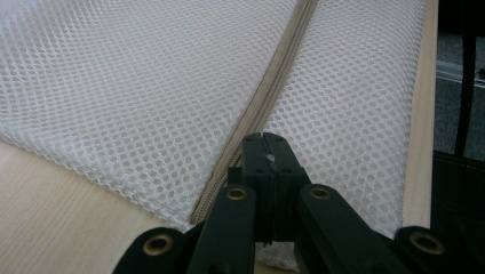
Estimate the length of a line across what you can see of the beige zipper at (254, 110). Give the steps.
Physical size ≈ 1.1 cm
Opposite edges: (247, 107), (267, 117)
Apparent size = √((267 − 247)² + (117 − 107)²) = 22 px
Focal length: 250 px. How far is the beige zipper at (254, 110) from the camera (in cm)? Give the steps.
Distance from the camera = focal length × physical size / apparent size = 250 × 1.1 / 22 = 12.5 cm
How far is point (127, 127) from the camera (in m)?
0.12
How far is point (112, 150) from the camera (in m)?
0.11
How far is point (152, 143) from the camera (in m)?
0.11
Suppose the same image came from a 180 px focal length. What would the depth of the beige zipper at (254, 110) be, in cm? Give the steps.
Distance from the camera = focal length × physical size / apparent size = 180 × 1.1 / 22 = 9.0 cm
